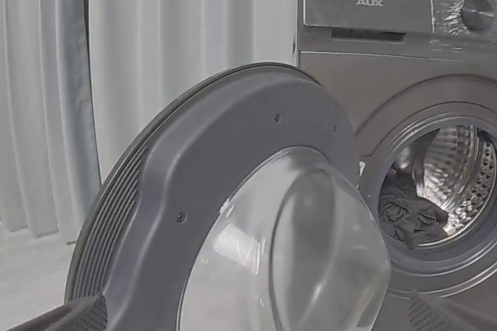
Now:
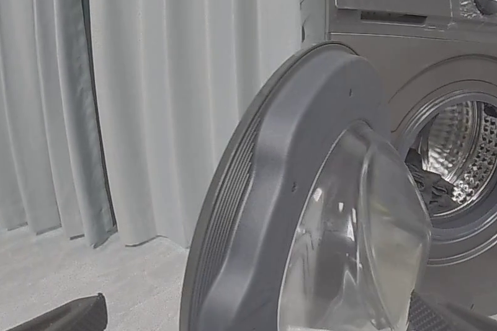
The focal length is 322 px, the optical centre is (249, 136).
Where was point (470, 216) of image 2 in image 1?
[460, 248]
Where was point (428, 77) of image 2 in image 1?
[407, 99]
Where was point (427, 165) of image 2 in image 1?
[422, 190]
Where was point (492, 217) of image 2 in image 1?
[483, 250]
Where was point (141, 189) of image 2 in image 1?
hidden
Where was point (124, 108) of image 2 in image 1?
[119, 120]
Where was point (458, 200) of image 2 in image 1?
[451, 229]
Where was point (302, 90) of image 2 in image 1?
[199, 117]
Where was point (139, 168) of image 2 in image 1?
hidden
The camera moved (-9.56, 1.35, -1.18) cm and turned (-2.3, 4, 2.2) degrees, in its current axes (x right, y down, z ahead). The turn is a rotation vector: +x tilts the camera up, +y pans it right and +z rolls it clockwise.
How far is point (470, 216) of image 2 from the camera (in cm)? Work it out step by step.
Same point in image 1: (460, 248)
Lens distortion: too large to triangulate
Estimated depth ≈ 63.8 cm
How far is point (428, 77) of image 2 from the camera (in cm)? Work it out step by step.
Same point in image 1: (407, 99)
Lens distortion: too large to triangulate
Estimated depth ≈ 52.8 cm
